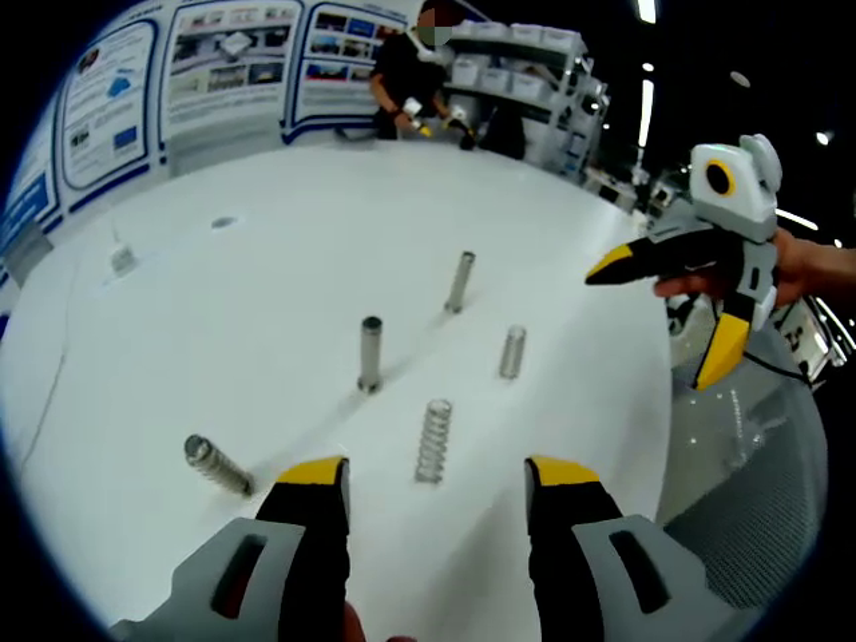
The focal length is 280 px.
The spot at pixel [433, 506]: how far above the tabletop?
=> 0.0in.
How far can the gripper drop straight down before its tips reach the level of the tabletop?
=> 1.7in.
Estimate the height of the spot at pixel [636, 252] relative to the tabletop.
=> 4.5in.
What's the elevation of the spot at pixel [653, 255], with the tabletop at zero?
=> 4.7in.
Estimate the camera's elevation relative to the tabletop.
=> 6.4in.
